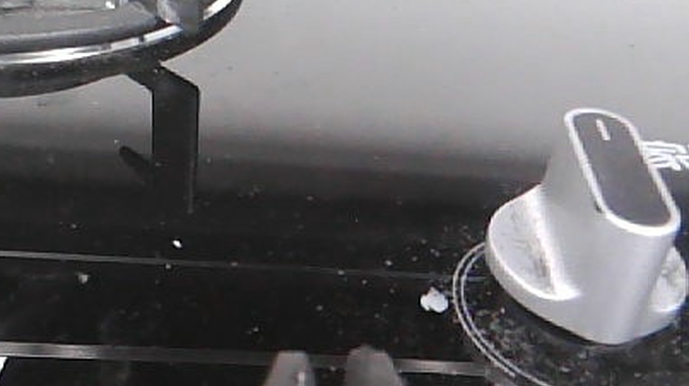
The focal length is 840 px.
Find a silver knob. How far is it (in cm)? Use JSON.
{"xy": [578, 250], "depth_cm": 16.9}
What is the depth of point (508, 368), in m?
0.177
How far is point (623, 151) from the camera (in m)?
0.178
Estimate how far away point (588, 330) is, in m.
0.171
